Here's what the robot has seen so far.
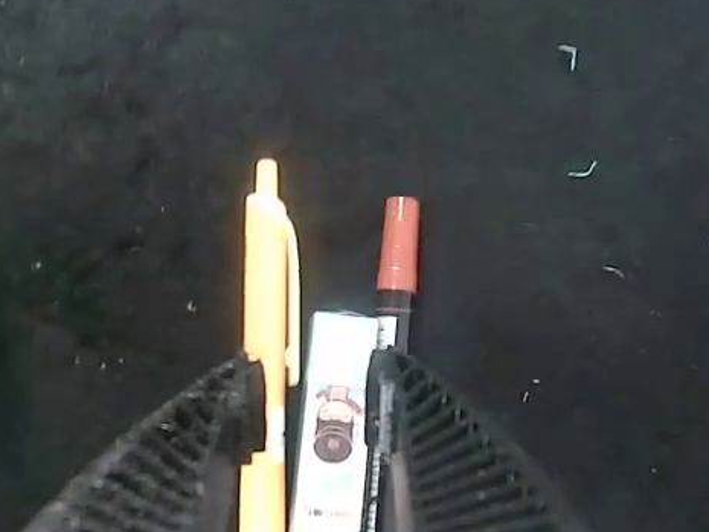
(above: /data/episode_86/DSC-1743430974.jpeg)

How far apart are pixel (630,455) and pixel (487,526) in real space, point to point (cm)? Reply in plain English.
Between pixel (630,455) and pixel (487,526), the distance is 11.2 cm.
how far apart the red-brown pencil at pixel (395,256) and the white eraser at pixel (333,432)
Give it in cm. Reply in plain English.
The distance from the red-brown pencil at pixel (395,256) to the white eraser at pixel (333,432) is 4.9 cm.
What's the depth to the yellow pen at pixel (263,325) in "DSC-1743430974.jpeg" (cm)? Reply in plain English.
Relative to the camera, the yellow pen at pixel (263,325) in "DSC-1743430974.jpeg" sits at a depth of 16.7 cm.
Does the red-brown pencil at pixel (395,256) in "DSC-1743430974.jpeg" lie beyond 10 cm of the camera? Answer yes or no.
yes
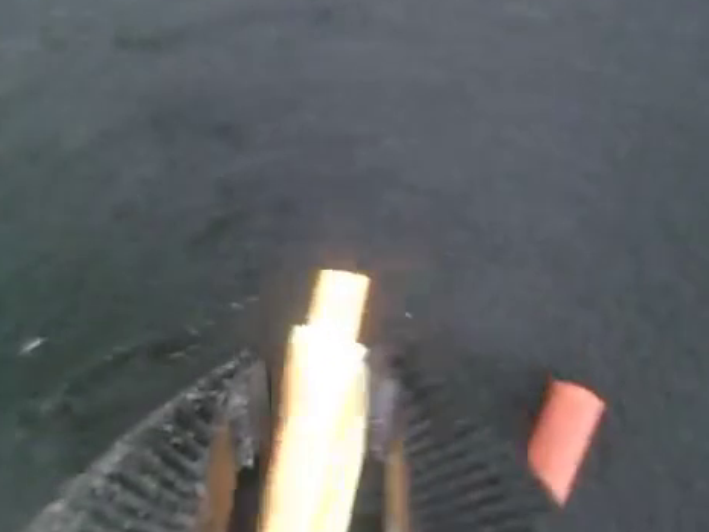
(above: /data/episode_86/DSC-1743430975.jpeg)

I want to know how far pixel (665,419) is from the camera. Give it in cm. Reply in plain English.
The depth of pixel (665,419) is 13.7 cm.
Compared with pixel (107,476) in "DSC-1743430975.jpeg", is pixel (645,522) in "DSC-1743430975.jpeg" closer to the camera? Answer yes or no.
no
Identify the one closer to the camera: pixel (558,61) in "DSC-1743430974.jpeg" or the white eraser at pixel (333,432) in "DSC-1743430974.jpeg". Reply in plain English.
Looking at pixel (558,61) in "DSC-1743430974.jpeg" and the white eraser at pixel (333,432) in "DSC-1743430974.jpeg", the camera sits closer to the white eraser at pixel (333,432) in "DSC-1743430974.jpeg".
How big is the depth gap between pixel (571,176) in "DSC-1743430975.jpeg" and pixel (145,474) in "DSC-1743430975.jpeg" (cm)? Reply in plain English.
Seen from the camera, pixel (571,176) in "DSC-1743430975.jpeg" lies further off than pixel (145,474) in "DSC-1743430975.jpeg" by about 3.5 cm.
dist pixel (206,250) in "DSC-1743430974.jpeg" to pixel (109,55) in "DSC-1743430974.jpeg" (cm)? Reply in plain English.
From pixel (206,250) in "DSC-1743430974.jpeg" to pixel (109,55) in "DSC-1743430974.jpeg" it is 6.1 cm.
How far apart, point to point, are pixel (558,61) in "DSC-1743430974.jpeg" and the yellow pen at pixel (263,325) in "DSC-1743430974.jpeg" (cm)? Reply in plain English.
Going straight from pixel (558,61) in "DSC-1743430974.jpeg" to the yellow pen at pixel (263,325) in "DSC-1743430974.jpeg" covers 11.5 cm.
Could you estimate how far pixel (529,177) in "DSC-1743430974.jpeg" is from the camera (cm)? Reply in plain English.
The image puts pixel (529,177) in "DSC-1743430974.jpeg" at a depth of 19.7 cm.
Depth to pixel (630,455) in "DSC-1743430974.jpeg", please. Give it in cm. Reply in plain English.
From the lens, pixel (630,455) in "DSC-1743430974.jpeg" is about 18.6 cm away.
